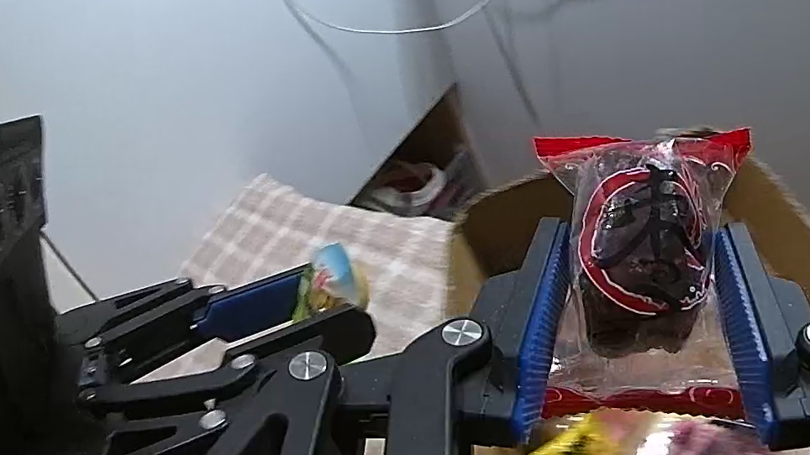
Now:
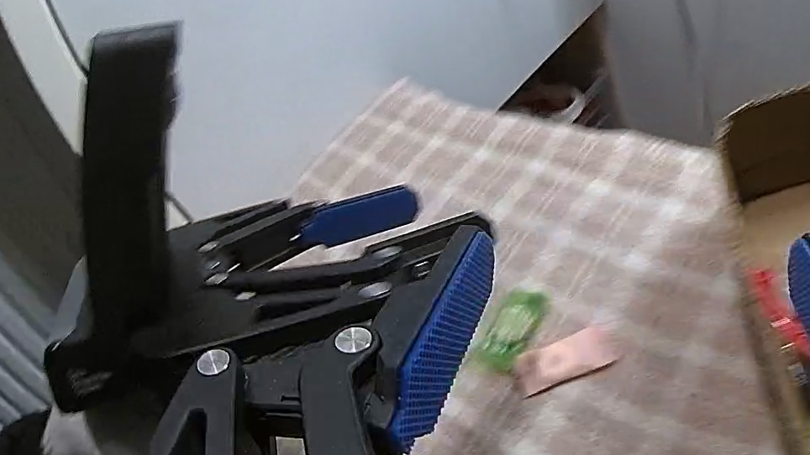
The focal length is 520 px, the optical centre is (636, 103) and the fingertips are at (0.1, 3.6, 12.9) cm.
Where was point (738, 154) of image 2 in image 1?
[480, 240]
